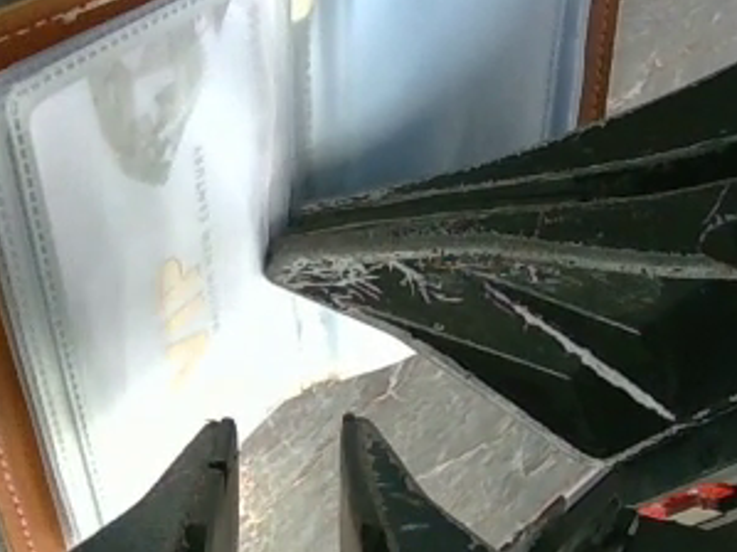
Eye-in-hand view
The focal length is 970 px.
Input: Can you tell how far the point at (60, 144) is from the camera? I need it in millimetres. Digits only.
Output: 133
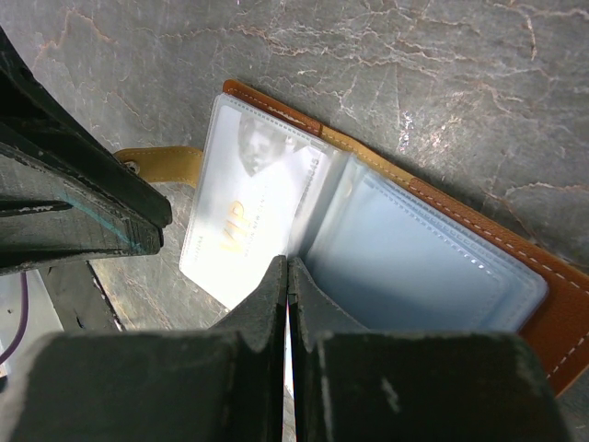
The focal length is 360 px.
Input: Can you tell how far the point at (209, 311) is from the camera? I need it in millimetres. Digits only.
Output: 205
